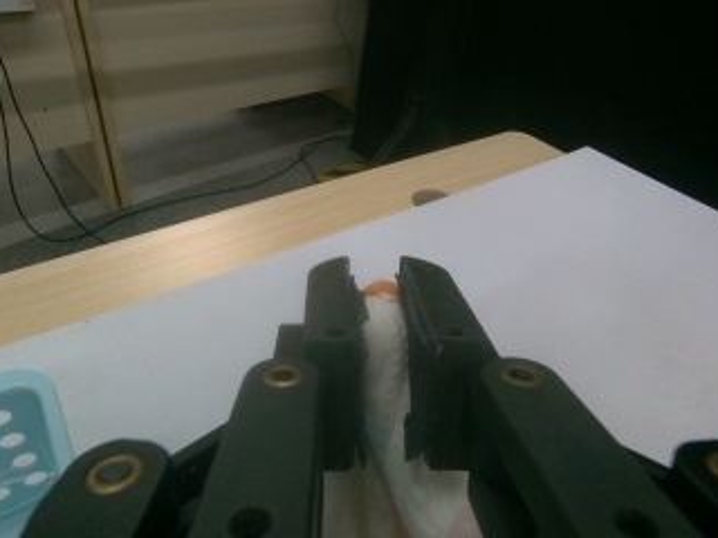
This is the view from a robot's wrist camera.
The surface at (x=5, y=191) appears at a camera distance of 1.41 metres.
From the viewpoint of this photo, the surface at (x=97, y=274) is 0.37 metres away.
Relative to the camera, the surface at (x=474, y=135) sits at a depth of 1.46 metres.
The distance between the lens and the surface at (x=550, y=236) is 0.47 metres.
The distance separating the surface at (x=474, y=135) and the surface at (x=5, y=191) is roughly 1.43 metres.
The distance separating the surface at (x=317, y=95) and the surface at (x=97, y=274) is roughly 2.10 metres.
